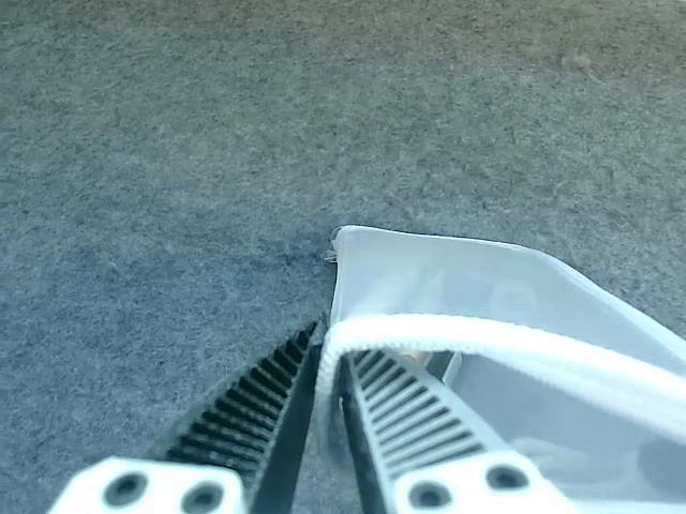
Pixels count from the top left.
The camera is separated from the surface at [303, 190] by 0.32 m.
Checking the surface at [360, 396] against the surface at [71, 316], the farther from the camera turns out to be the surface at [71, 316].
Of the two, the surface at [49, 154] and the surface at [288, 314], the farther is the surface at [49, 154].
